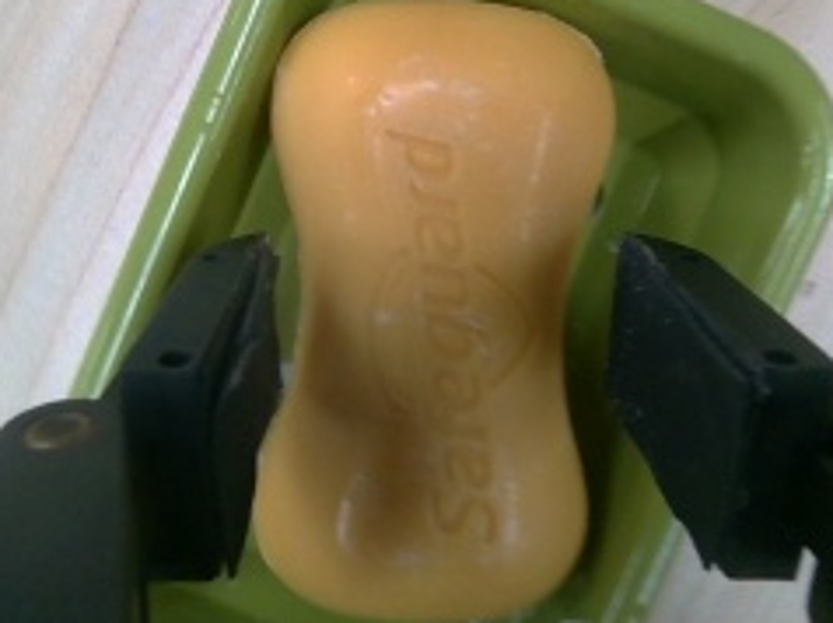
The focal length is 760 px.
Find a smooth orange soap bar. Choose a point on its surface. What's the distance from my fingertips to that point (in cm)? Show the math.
Where the fingertips would meet: at (440, 288), depth ≈ 11.2 cm
Smooth orange soap bar: at (439, 96), depth ≈ 8.4 cm
Ahead = object depth − fingertip depth = 8.4 − 11.2 = -2.8 cm
Right of the fingertips ≈ -0.3 cm
Down from the fingertips ≈ -2.3 cm
Distance = √(ahead² + right² + down²) = √((-2.8)² + (-0.3)² + (-2.3)²) = 3.6 cm
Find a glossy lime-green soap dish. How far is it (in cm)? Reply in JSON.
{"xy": [722, 166], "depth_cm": 12.7}
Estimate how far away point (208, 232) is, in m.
0.103
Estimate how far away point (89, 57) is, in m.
0.139
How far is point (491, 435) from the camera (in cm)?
8.6
